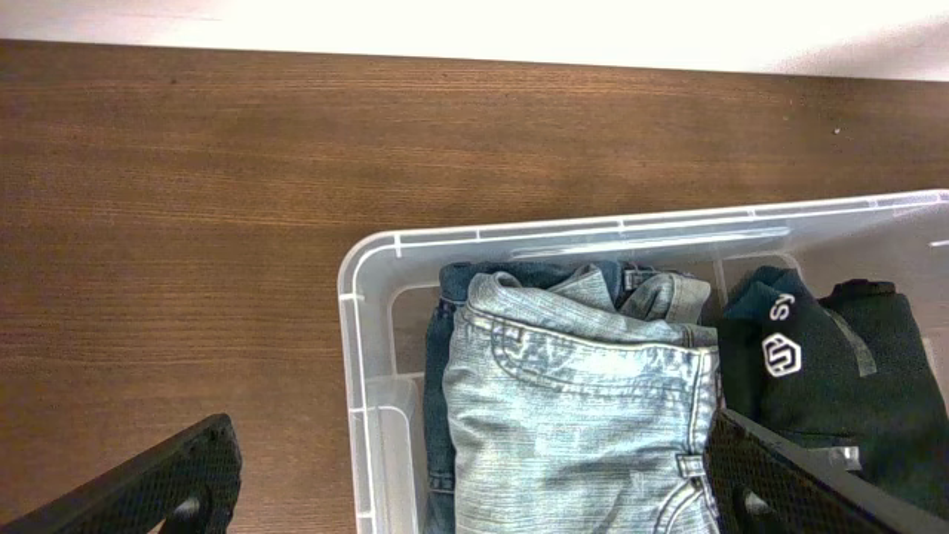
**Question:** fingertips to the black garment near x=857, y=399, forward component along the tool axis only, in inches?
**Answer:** 5.5 in.

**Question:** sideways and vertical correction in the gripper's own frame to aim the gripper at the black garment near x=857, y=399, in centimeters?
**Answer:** 21.7 cm right / 11.4 cm down.

